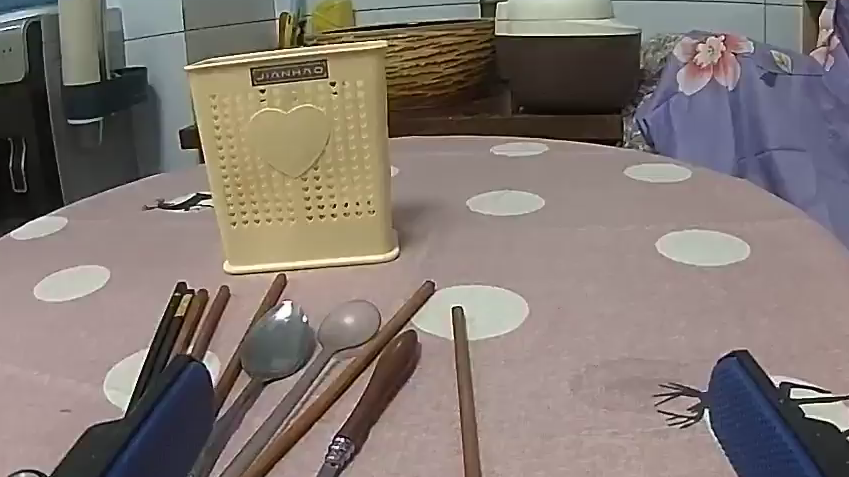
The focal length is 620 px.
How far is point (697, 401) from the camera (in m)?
0.26
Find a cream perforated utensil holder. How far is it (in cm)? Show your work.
Pixel: (288, 126)
Endpoints: (206, 164), (388, 150)
Size in pixels = √((388 - 206)² + (164 - 150)²) = 183 px
True size ≈ 13.0 cm
Depth = focal length × true size / size in pixels = 620 × 13.0 / 183 = 44.0 cm
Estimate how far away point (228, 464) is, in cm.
23.4
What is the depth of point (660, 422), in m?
0.25
